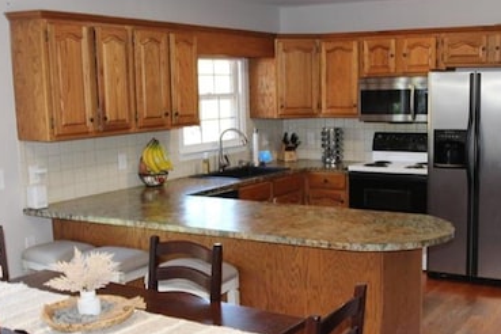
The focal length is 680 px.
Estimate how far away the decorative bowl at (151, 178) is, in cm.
512.9
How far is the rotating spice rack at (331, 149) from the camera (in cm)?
672.3
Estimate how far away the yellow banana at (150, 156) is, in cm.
512.5
